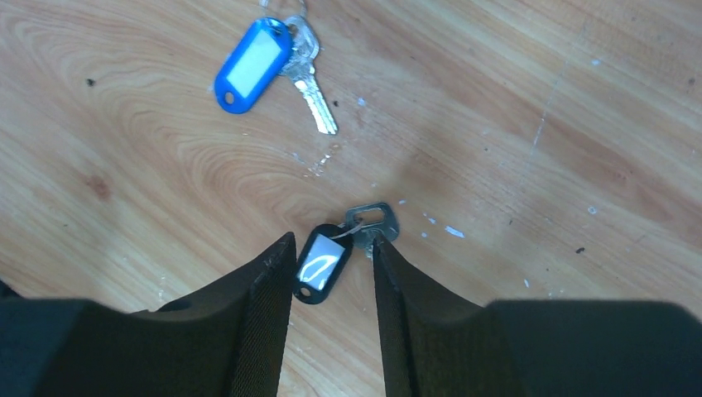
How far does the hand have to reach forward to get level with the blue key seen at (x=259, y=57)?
Roughly 6.7 centimetres.

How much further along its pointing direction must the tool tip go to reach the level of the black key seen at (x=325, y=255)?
Roughly 0.7 centimetres.

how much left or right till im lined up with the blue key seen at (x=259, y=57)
Left: 3.4 centimetres.

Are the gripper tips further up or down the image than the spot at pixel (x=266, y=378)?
Up.

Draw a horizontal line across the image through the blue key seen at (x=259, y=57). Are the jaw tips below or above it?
Below.

